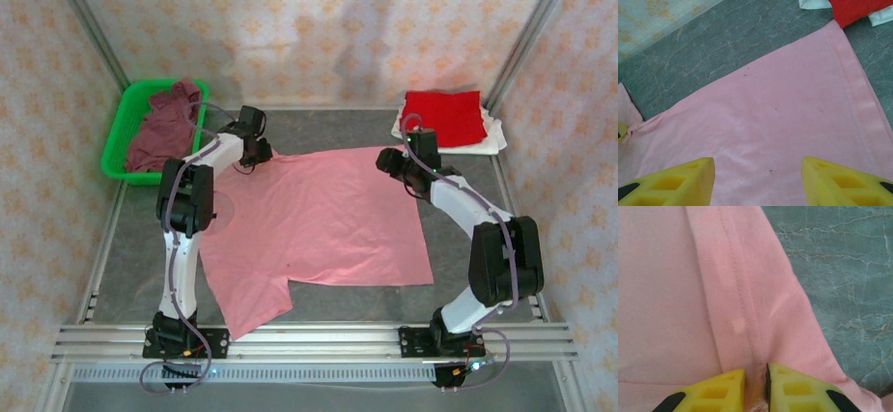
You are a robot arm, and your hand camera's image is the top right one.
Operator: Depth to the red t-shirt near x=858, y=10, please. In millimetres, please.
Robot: Approx. 179 millimetres
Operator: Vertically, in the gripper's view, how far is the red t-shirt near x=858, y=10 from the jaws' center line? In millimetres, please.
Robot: 82 millimetres up
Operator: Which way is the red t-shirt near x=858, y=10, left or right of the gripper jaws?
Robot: Right
